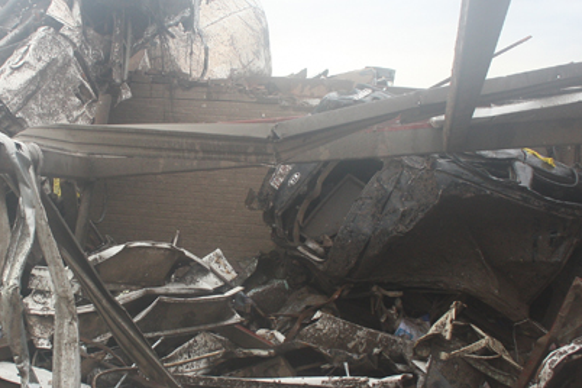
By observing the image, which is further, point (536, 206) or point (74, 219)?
point (74, 219)

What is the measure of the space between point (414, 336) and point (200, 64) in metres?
5.59

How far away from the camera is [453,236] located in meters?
5.15

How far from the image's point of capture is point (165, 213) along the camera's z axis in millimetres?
7992

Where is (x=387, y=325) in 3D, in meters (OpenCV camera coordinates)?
(0.85, 1.21, 5.47)

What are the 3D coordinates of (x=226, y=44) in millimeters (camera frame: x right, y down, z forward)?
(-1096, -2473, 9415)

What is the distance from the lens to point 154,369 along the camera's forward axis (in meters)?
2.83

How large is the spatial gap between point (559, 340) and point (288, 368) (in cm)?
189

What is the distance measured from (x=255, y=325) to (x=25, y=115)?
358cm

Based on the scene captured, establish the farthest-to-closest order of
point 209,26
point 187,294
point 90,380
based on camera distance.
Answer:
point 209,26 > point 187,294 > point 90,380

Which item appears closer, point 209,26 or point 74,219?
point 74,219

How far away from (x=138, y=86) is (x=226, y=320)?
4.71 metres

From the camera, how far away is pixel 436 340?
488 centimetres

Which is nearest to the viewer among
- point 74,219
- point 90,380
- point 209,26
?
point 90,380

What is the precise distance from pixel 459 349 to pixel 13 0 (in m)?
7.38

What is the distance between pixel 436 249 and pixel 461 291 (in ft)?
1.36

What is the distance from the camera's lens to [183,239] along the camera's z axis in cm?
804

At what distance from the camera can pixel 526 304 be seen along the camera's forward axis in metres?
5.23

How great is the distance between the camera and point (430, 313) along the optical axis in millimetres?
5527

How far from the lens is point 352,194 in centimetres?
602

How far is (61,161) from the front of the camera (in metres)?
2.25

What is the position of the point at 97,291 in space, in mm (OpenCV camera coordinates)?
(-846, 429, 2372)

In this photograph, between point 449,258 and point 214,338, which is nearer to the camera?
point 214,338
